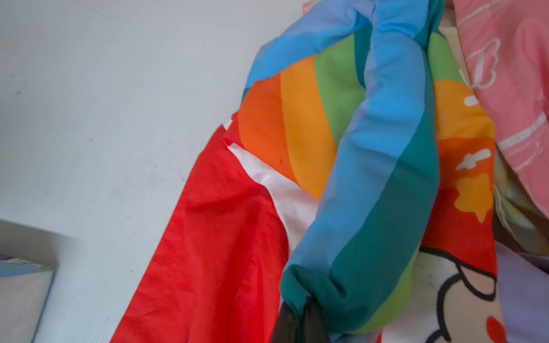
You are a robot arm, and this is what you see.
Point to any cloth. 367,191
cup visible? No.
